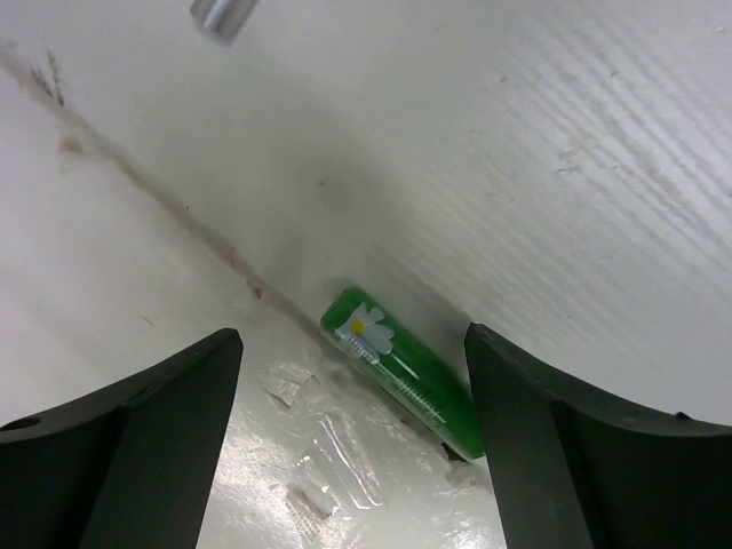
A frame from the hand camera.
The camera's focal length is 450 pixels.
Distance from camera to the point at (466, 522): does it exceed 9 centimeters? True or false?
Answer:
true
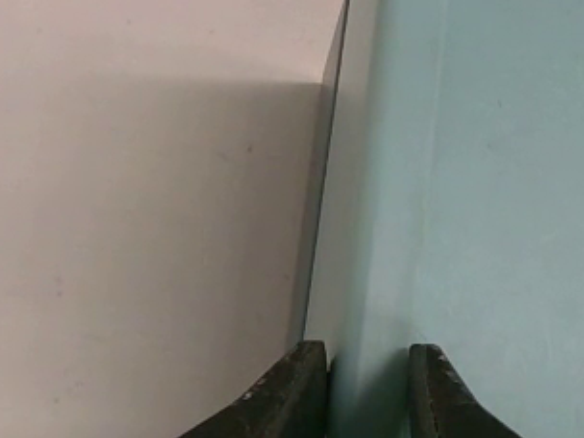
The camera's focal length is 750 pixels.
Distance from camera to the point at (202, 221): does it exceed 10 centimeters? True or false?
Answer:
true
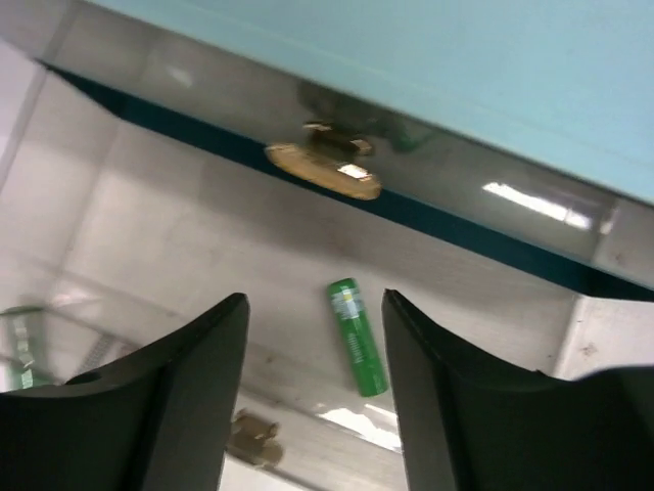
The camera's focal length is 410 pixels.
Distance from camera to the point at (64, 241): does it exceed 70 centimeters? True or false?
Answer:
false
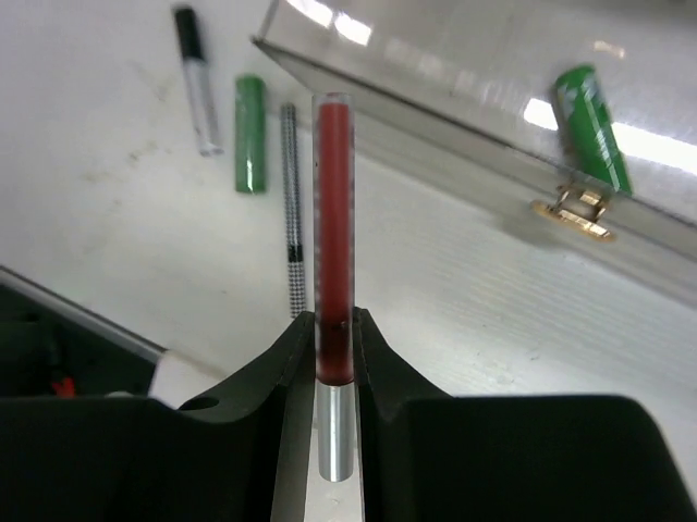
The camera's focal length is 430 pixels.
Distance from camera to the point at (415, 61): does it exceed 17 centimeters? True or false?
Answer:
true
